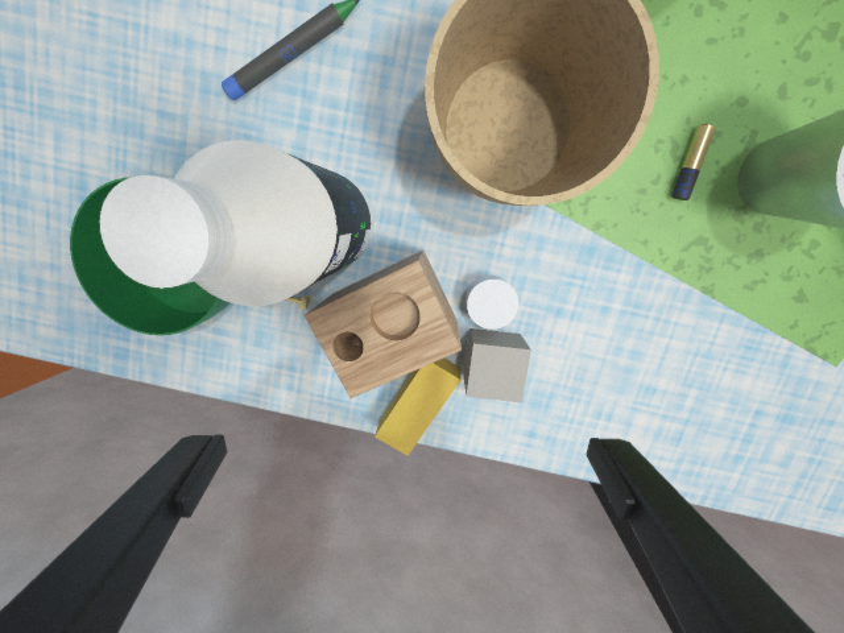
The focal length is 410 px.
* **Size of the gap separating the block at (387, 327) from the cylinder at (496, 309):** 1.0 centimetres
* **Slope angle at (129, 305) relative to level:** 86 deg
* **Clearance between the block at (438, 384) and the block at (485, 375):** 0.4 centimetres
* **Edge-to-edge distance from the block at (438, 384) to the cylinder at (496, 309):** 3.8 centimetres
